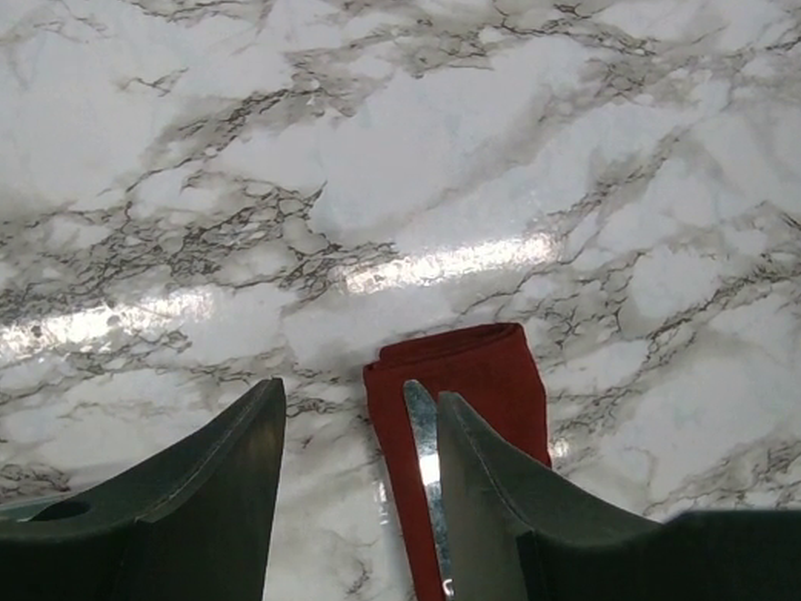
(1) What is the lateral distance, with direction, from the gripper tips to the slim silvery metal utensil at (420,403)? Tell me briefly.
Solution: My estimate is 2.6 cm right.
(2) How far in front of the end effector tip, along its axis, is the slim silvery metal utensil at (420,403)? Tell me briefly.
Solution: I'd say 9.2 cm.
